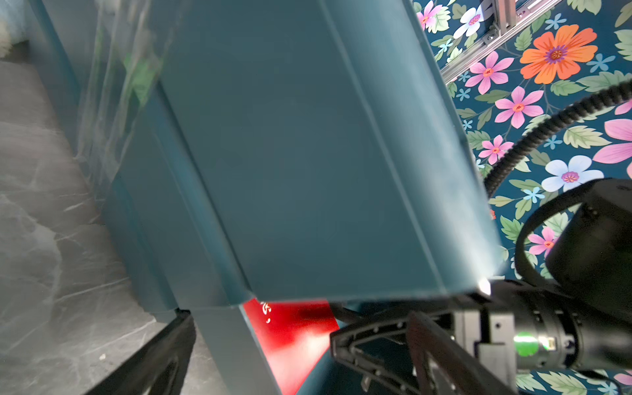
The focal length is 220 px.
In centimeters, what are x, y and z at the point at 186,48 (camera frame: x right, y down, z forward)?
(-3.8, -4.4, 6.9)

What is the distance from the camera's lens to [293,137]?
0.061 m

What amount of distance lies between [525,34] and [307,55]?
2.755 ft

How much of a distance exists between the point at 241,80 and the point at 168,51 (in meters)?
0.033

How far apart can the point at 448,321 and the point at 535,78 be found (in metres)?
0.735

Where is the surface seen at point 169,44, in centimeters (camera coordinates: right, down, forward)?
(-4.5, -4.8, 7.2)

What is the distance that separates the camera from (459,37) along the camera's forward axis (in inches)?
22.80

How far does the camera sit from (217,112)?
0.072 metres

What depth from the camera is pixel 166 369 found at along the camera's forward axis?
0.070 meters

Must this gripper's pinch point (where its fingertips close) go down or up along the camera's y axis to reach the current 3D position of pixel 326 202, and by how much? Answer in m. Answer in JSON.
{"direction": "up", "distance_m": 0.050}

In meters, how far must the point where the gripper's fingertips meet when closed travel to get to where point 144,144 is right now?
0.102

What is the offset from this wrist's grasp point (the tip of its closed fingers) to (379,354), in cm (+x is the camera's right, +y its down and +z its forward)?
(4.8, 4.4, 4.7)

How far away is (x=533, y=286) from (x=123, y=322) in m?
0.300

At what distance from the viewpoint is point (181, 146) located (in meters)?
0.090

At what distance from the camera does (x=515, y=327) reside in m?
0.138

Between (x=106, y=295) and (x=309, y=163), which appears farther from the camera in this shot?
(x=106, y=295)

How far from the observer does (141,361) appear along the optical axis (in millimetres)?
64

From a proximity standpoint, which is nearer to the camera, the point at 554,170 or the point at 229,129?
the point at 229,129

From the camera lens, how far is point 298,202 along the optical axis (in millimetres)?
69

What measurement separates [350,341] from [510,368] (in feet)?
0.290

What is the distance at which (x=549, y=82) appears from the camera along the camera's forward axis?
532mm

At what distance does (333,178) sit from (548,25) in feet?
2.769

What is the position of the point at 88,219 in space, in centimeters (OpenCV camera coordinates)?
(-17.4, 1.5, 17.6)

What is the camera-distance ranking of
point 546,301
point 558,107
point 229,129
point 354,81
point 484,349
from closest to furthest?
point 354,81, point 229,129, point 484,349, point 546,301, point 558,107

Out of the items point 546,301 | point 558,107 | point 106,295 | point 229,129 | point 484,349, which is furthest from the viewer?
point 558,107

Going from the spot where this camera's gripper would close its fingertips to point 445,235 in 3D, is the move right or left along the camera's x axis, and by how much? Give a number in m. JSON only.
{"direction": "right", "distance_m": 0.035}
